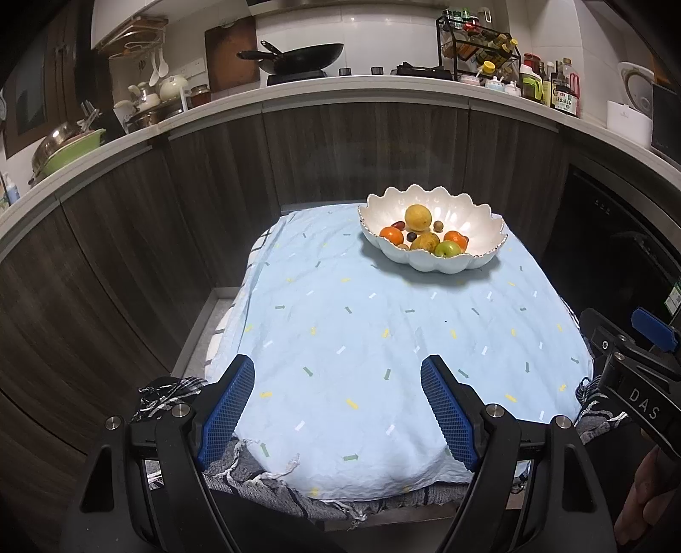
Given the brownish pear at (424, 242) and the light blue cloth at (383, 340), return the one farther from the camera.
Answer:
the brownish pear
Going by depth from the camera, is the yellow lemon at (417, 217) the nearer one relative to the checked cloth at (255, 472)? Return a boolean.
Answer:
false
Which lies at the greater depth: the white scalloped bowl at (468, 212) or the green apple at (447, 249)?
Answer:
the white scalloped bowl
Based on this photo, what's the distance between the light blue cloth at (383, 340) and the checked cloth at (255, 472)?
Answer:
about 22.0 centimeters
